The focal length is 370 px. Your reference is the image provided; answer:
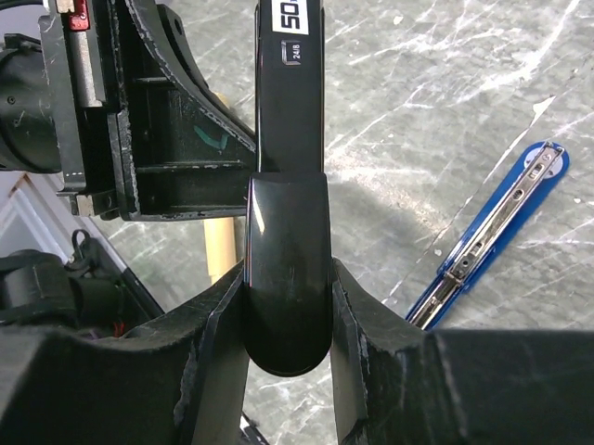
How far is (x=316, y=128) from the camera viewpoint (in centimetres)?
13.3

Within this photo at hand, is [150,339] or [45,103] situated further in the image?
[45,103]

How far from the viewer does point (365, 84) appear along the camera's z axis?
1.308 feet

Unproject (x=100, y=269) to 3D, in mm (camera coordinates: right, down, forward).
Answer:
(-270, 65, 481)

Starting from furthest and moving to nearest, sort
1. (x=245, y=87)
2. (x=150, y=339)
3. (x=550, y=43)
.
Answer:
(x=245, y=87) > (x=550, y=43) > (x=150, y=339)

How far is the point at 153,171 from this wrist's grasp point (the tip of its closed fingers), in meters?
0.076

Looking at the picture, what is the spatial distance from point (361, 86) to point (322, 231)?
12.70 inches

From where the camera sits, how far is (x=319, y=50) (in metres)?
0.135

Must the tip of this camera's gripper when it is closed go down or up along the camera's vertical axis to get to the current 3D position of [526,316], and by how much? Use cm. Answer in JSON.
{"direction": "down", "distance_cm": 6.3}

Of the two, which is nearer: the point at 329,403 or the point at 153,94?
the point at 153,94

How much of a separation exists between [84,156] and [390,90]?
31.9cm

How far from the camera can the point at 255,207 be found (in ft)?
0.392

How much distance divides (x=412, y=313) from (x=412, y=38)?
0.287 m

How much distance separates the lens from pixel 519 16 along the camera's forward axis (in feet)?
1.156

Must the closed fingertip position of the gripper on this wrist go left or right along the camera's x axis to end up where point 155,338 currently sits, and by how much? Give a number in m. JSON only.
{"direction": "left", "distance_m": 0.022}

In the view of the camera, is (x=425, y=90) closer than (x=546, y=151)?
No

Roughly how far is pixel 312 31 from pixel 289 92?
2.5cm

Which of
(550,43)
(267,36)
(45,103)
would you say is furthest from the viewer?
(550,43)

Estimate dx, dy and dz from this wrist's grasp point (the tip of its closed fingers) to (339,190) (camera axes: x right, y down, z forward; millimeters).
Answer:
(43, -50, 238)

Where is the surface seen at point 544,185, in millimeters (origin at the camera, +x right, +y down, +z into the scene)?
(208, -30, 313)

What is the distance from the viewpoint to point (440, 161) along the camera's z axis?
1.164ft

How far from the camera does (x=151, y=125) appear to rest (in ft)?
0.556

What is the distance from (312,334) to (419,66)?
1.151 feet

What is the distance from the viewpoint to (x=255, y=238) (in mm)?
118

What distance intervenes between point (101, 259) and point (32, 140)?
36.6cm

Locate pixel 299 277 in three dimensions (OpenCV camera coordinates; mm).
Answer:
(-1, 18, 117)

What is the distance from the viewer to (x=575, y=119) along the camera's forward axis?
319 millimetres
